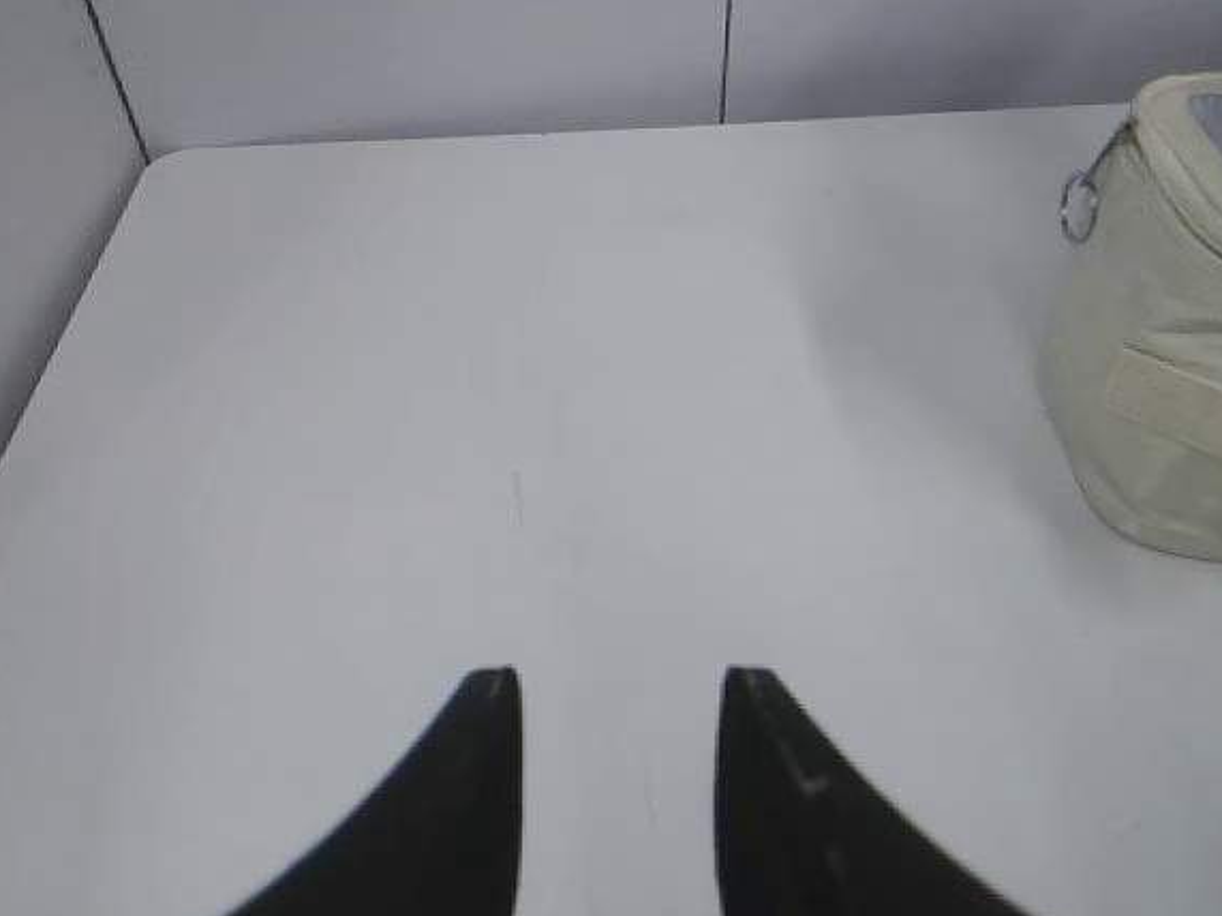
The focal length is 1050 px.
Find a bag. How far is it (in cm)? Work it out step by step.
Pixel: (1171, 362)
Edges: (1157, 80), (1157, 551)
Size in pixels = 551 - 80 = 471 px
Actual size ≈ 19.8 cm
Distance = focal length × actual size / size in pixels = 1050 × 19.8 / 471 = 44.1 cm
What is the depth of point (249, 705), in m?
0.413
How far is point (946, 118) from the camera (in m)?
0.717
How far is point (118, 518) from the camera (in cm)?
48.4
